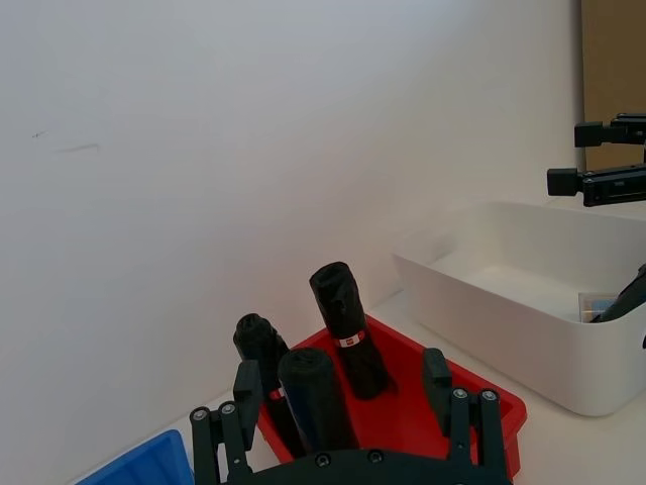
the black roll at pixel (333, 283), width
Options: 1.6 in | 4.0 in | 2.5 in | 1.0 in
1.6 in
